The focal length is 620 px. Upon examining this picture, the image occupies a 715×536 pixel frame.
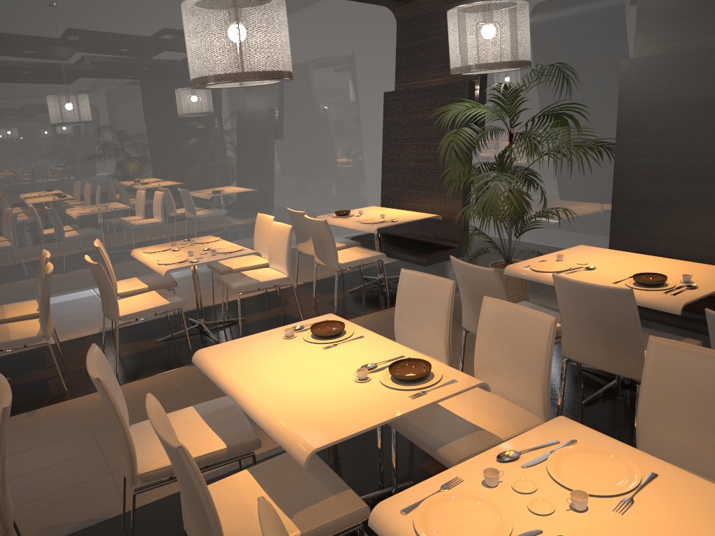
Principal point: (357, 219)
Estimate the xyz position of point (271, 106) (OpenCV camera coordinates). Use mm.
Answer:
(-1117, -1464, 7994)

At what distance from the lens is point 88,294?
703 cm

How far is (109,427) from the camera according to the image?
3.77 metres

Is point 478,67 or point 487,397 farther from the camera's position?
point 478,67

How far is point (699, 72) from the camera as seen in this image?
4.03 meters

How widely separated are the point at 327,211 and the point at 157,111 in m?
2.62

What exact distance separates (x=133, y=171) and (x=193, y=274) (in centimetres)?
243

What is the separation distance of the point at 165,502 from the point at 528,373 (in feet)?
5.96

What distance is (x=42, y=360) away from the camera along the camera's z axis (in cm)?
503

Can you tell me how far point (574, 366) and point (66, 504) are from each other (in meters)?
3.04

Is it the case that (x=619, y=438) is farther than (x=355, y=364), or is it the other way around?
(x=619, y=438)

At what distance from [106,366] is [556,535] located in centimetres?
193

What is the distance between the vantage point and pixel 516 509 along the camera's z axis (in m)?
1.56

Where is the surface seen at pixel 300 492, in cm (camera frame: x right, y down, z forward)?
(-20, 95, 215)

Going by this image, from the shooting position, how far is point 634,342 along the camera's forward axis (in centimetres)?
285

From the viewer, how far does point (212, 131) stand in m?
7.61

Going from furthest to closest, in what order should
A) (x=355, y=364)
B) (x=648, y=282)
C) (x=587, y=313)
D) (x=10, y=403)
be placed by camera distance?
1. (x=648, y=282)
2. (x=587, y=313)
3. (x=355, y=364)
4. (x=10, y=403)

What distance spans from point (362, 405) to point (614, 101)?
16.4 feet

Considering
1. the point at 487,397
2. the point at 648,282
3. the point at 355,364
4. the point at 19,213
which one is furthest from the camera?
the point at 19,213

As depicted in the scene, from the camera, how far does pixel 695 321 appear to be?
12.0 feet

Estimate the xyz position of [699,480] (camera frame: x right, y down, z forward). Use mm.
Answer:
(893, 681, 1610)

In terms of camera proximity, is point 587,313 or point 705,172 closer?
point 587,313

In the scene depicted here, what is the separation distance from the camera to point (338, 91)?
850 centimetres
